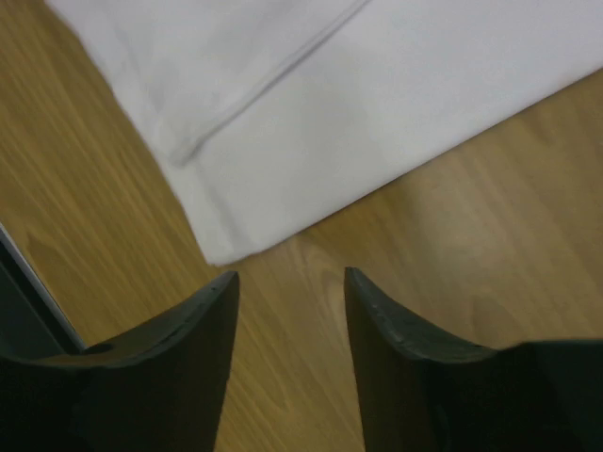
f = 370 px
Determine whether the white cloth at pixel (415, 75) is within 17 centimeters of the end-effector fingertips. Answer yes or no. yes
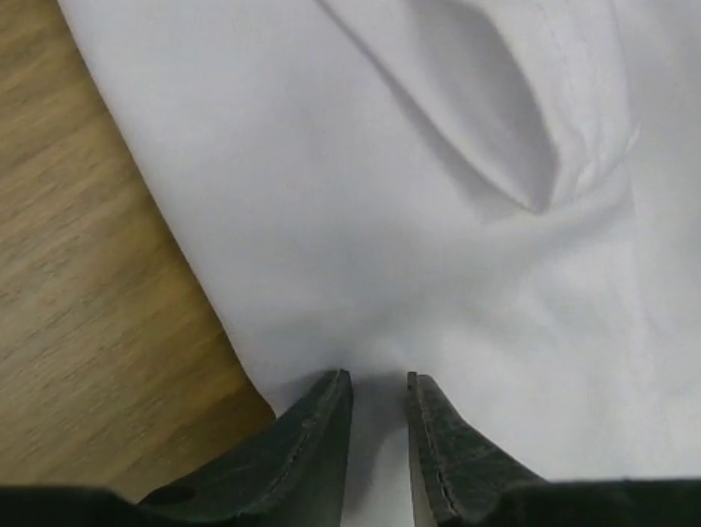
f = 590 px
Determine whether the white cloth at pixel (539, 179) is within 2.8 centimeters of the end-effector fingertips. Answer yes or no. no
